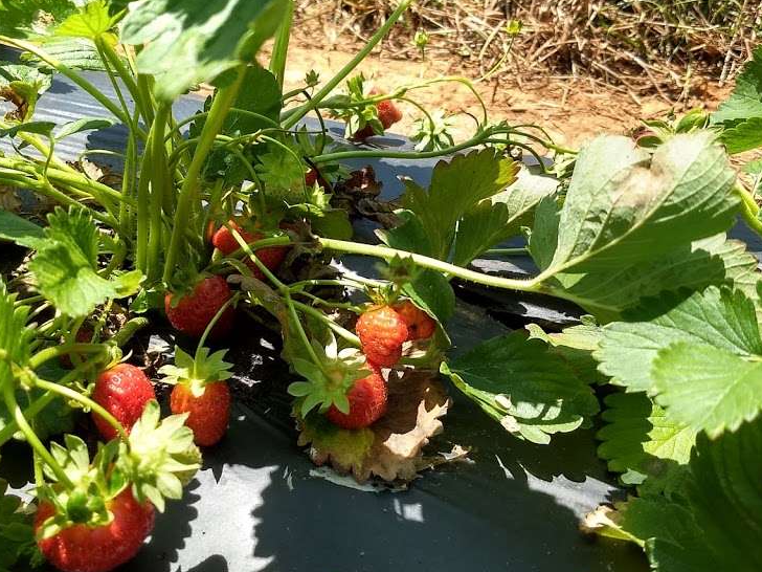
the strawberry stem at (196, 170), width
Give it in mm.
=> ~5 mm
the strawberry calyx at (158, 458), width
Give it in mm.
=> ~30 mm
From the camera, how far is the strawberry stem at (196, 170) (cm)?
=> ~40.2 cm
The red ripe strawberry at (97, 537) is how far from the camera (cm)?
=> ~34.3 cm
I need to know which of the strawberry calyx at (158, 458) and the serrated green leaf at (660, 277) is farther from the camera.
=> The serrated green leaf
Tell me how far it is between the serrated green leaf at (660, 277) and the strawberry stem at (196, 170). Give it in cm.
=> ~16.3 cm
